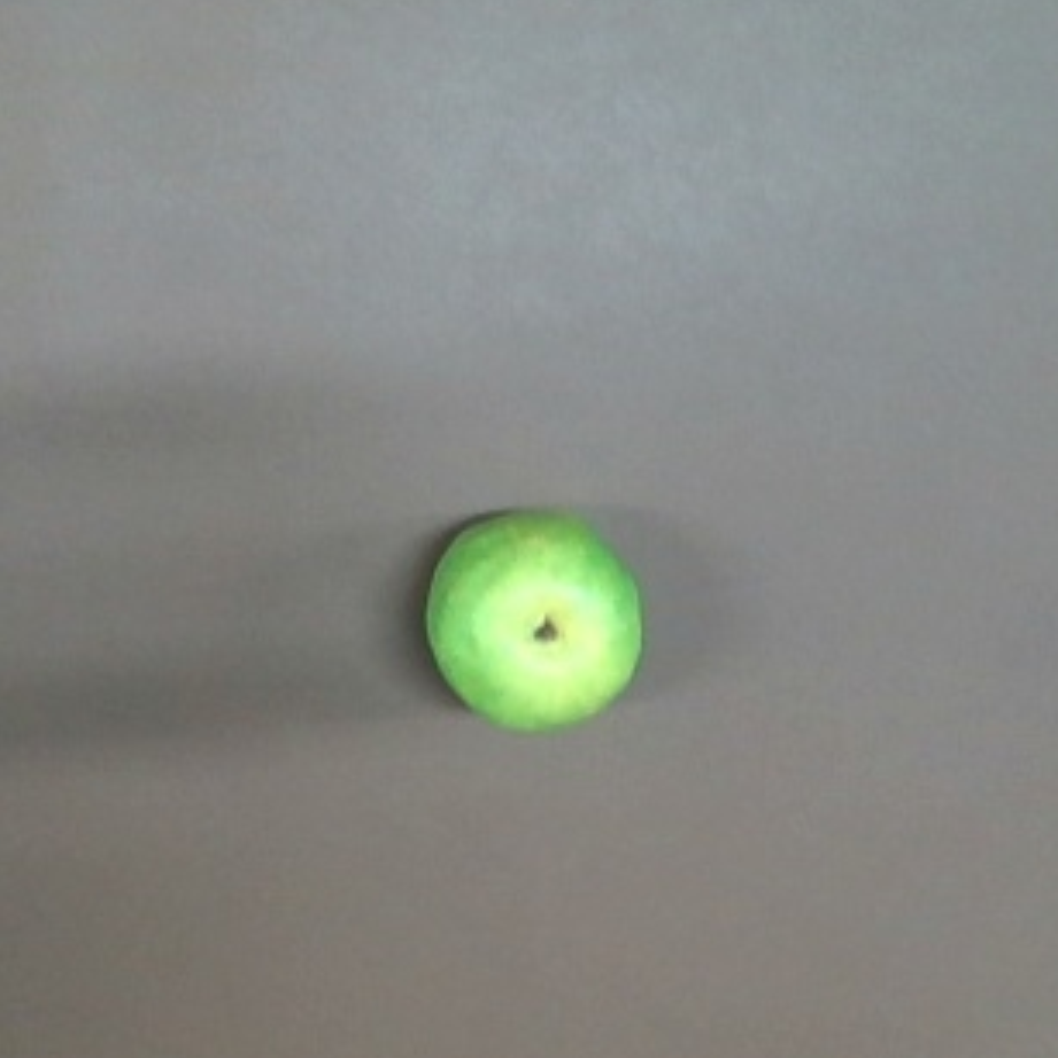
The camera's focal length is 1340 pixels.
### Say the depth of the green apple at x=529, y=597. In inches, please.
about 18.0 in

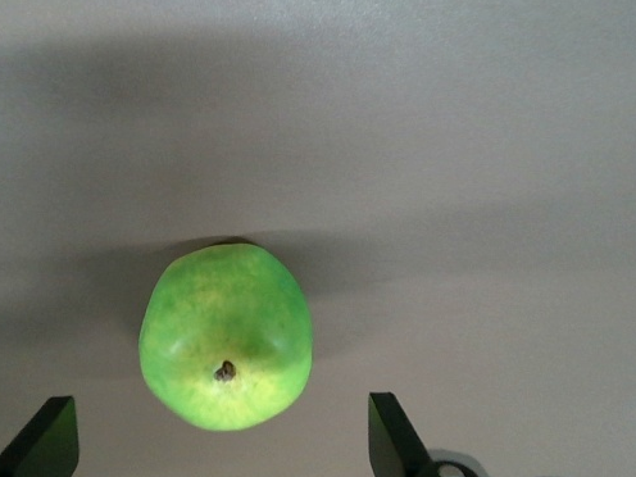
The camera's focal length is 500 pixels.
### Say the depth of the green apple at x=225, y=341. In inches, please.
about 7.7 in

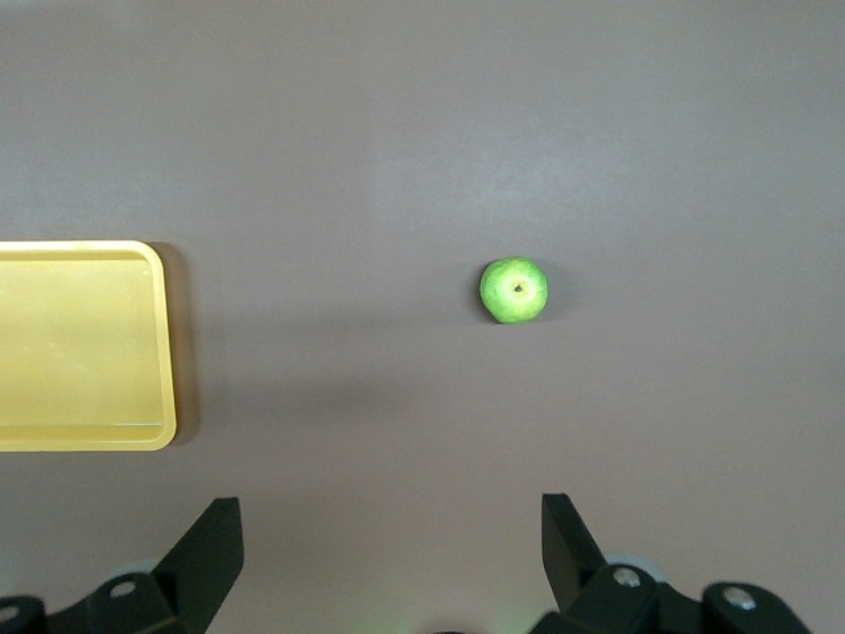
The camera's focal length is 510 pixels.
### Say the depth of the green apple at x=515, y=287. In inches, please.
about 22.4 in

